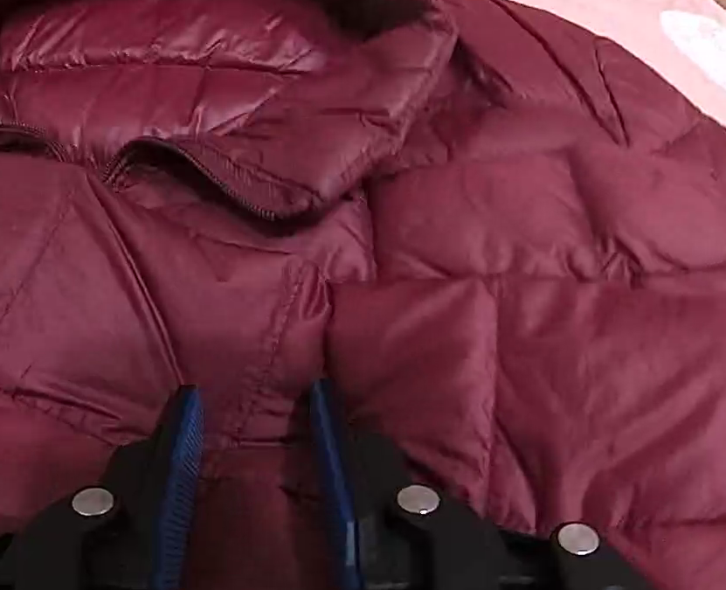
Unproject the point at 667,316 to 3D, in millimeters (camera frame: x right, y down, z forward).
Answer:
(77, 7, 120)

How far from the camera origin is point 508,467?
10.2 centimetres

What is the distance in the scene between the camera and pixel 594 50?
0.601 ft

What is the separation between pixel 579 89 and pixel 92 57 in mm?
190

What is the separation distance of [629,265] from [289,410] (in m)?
0.09

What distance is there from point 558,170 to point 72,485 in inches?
5.83

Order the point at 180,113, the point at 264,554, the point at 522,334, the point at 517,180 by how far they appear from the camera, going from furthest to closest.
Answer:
the point at 180,113 > the point at 517,180 > the point at 522,334 > the point at 264,554

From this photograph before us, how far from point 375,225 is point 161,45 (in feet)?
0.41

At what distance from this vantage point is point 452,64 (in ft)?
0.57

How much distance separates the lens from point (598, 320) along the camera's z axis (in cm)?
11.9

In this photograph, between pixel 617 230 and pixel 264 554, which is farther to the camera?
pixel 617 230

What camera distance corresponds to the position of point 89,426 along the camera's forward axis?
0.10 m

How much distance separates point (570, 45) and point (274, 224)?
0.453ft

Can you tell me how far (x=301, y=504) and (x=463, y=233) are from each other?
0.261ft

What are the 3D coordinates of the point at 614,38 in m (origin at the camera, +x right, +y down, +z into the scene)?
(0.151, -0.139, 0.257)

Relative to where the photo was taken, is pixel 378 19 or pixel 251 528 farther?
pixel 378 19

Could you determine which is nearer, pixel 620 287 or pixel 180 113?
pixel 620 287

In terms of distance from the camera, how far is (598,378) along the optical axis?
11.0cm

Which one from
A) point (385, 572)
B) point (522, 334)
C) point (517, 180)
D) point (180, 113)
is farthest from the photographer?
point (180, 113)

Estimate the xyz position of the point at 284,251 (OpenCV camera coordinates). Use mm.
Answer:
(-19, -11, 131)

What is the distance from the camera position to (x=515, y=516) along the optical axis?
9.6 cm

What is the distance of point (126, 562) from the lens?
0.06m

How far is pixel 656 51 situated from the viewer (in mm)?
262
